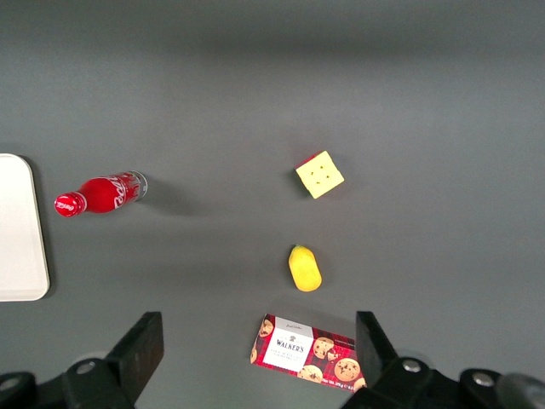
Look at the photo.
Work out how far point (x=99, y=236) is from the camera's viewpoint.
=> 22.5 inches
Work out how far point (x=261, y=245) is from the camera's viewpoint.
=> 22.9 inches
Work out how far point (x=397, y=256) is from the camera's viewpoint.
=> 23.3 inches
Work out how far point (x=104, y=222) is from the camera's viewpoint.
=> 22.4 inches
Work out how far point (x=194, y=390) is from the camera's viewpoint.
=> 24.7 inches
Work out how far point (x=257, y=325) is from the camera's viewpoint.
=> 23.9 inches
